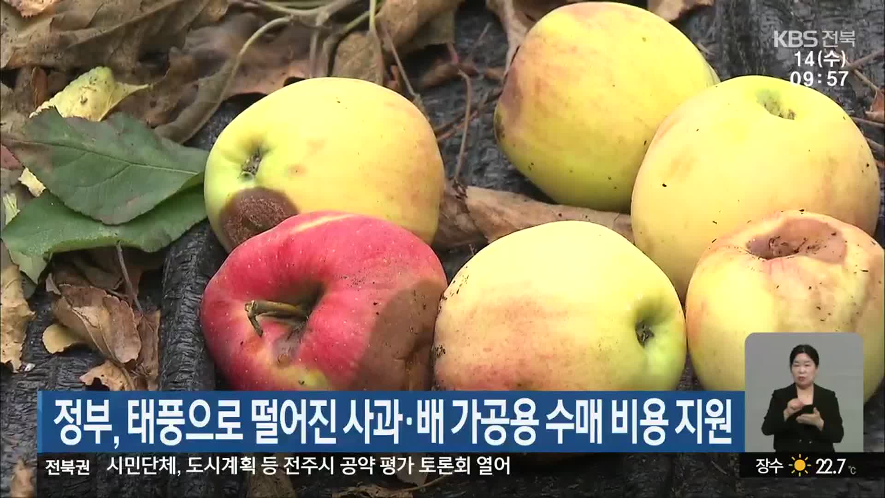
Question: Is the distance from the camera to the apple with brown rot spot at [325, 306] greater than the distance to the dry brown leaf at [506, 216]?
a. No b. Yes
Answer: a.

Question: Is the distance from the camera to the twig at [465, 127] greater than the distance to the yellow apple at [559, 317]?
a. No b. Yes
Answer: b.

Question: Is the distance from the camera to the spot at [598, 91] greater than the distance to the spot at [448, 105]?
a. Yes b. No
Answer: b.

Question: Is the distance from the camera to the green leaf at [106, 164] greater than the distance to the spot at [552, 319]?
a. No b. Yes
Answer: b.

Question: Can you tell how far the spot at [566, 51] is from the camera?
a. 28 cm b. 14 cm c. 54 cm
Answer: c.

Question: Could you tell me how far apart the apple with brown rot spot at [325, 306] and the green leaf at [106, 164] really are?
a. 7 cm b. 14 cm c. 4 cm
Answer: b.

